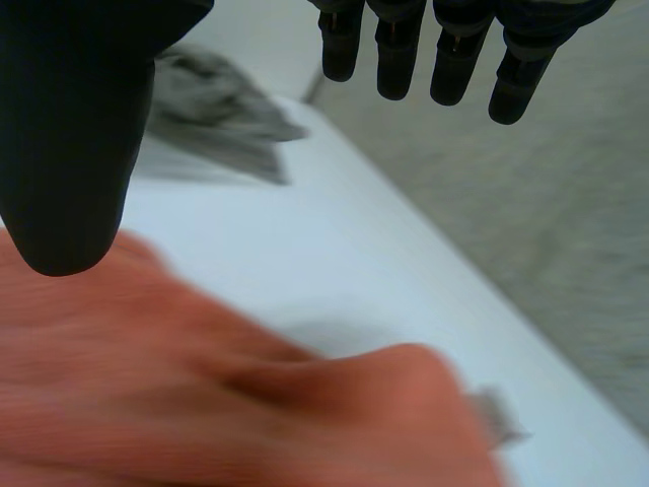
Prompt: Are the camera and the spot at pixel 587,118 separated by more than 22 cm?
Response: yep

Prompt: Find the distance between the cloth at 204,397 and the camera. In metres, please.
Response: 0.245 m or so.

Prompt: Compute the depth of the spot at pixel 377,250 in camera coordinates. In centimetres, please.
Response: Somewhere near 53.5 cm.

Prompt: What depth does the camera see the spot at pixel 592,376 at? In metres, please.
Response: That's 0.560 m.

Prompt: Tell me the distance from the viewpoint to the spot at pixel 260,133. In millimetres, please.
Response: Close to 593 mm.

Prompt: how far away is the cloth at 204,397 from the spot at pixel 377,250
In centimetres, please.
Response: Around 33.6 cm.

